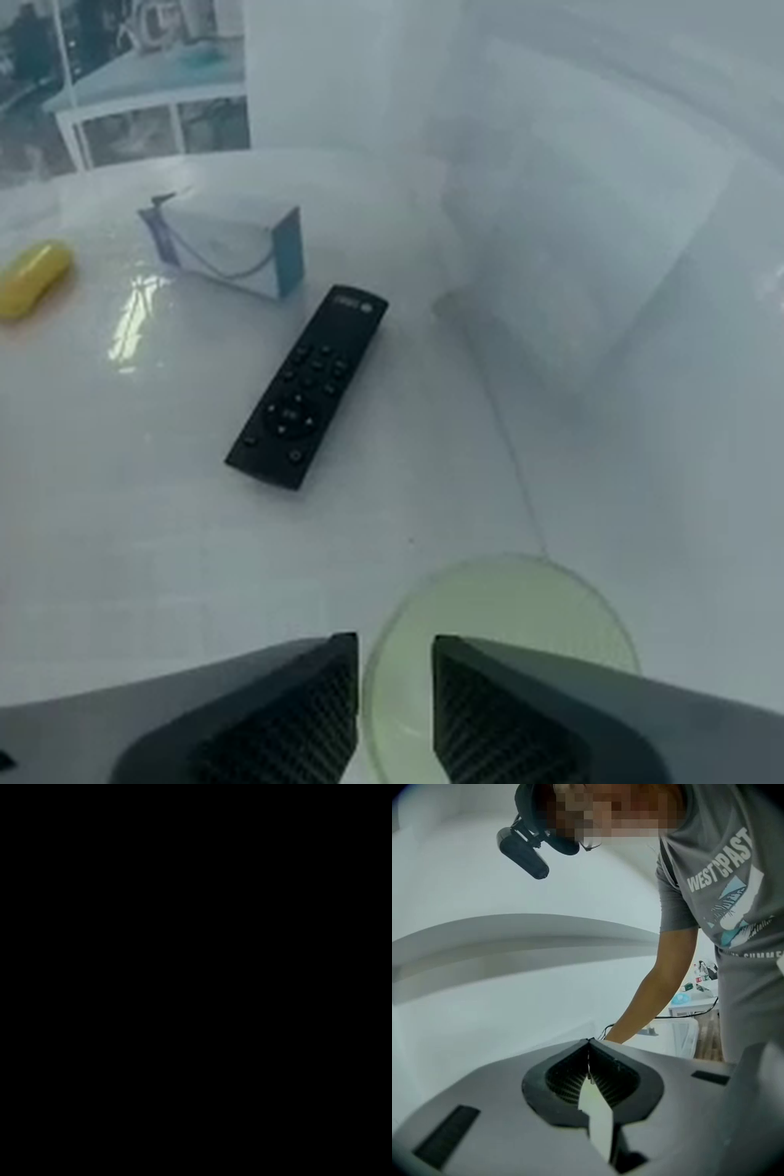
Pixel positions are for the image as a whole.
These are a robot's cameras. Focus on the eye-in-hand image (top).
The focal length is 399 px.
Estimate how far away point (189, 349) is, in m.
0.251
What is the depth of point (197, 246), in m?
0.257
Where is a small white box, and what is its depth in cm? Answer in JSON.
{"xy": [230, 240], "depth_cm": 24.5}
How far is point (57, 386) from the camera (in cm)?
22.6
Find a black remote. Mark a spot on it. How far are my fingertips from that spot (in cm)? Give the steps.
Where the fingertips would meet: pixel (369, 637), depth ≈ 10.7 cm
Black remote: pixel (307, 383), depth ≈ 22.9 cm
Ahead = object depth - fingertip depth = 22.9 - 10.7 = 12.2 cm
Right of the fingertips ≈ -4.4 cm
Down from the fingertips ≈ -9.2 cm
Straight-line distance = sqrt(ahead^2 + right^2 + down^2) = sqrt(12.2^2 + (-4.4)^2 + (-9.2)^2) = 15.9 cm
